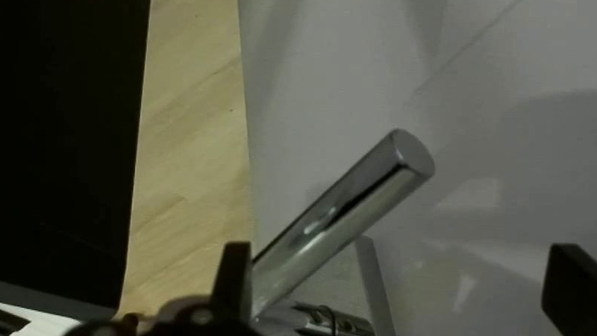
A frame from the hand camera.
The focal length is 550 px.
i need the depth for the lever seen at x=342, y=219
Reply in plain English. Roughly 17 cm from the viewpoint.
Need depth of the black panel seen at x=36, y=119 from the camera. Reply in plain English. The depth is 63 cm.
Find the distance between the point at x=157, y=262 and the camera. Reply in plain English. Approximately 205 cm.
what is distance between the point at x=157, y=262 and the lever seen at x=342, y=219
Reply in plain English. Best guess: 198 cm.
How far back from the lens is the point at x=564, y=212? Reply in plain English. Maybe 19 cm.
